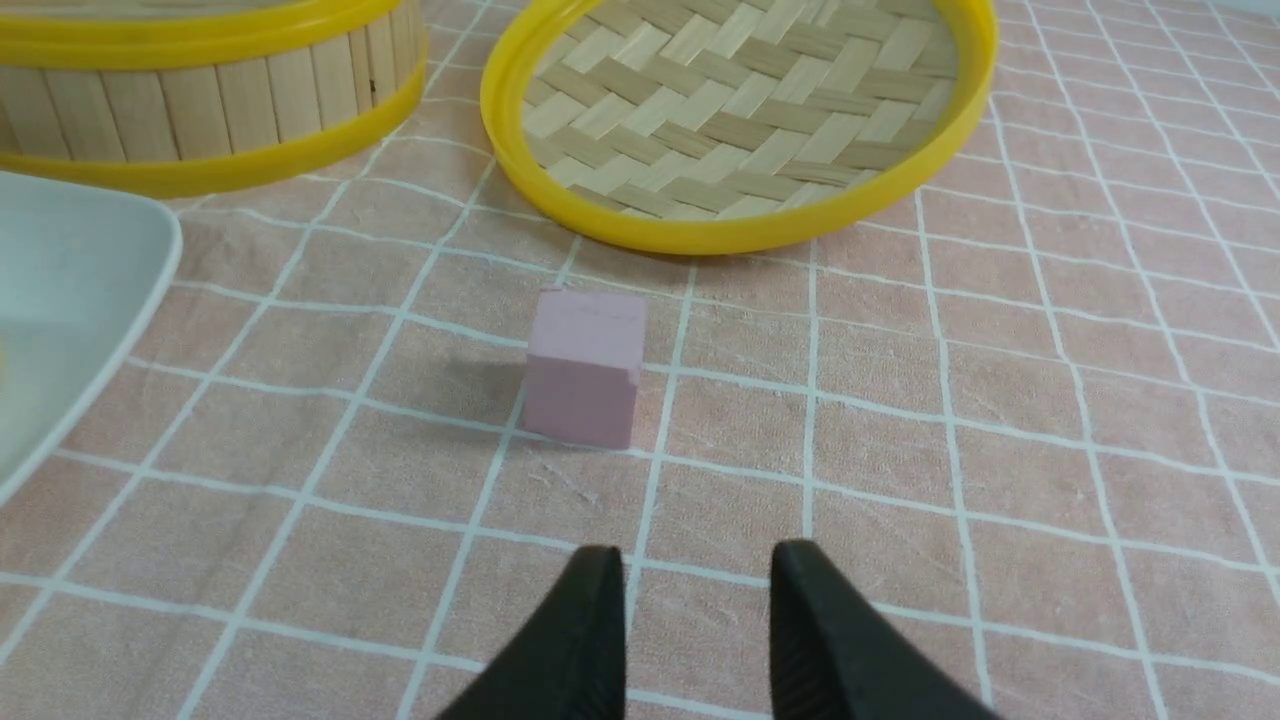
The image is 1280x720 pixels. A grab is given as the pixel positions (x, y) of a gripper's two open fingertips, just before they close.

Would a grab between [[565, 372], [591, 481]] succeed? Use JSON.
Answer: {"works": false, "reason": "finger_hits_object"}

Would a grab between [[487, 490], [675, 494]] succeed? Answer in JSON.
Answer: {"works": false, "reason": "misses"}

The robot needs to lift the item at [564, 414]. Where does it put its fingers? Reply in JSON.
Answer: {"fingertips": [[498, 375], [670, 400]]}

